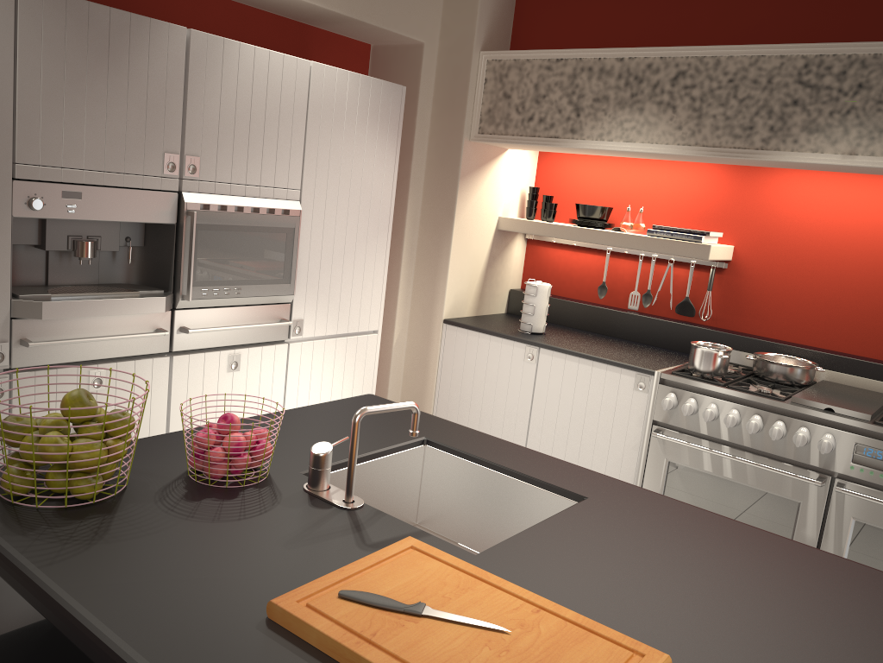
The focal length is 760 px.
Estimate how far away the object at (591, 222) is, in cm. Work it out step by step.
Edge pixels: (569, 220), (613, 225)
True size ≈ 27.1 cm
Apparent size = √((613 - 569)² + (225 - 220)²) = 44 px
Distance from the camera = focal length · true size / apparent size = 760 · 27.1 / 44 = 468.1 cm
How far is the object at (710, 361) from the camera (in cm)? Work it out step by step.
Edge pixels: (689, 359), (729, 359)
True size ≈ 20.3 cm
Apparent size = 729 - 689 = 40 px
Distance from the camera = focal length · true size / apparent size = 760 · 20.3 / 40 = 385.7 cm
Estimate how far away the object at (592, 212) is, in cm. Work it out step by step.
Edge pixels: (576, 210), (610, 214)
True size ≈ 21.2 cm
Apparent size = √((610 - 576)² + (214 - 210)²) = 34 px
Distance from the camera = focal length · true size / apparent size = 760 · 21.2 / 34 = 473.9 cm
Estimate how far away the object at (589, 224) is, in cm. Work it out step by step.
Edge pixels: (569, 222), (614, 227)
True size ≈ 27.7 cm
Apparent size = √((614 - 569)² + (227 - 222)²) = 45 px
Distance from the camera = focal length · true size / apparent size = 760 · 27.7 / 45 = 467.8 cm
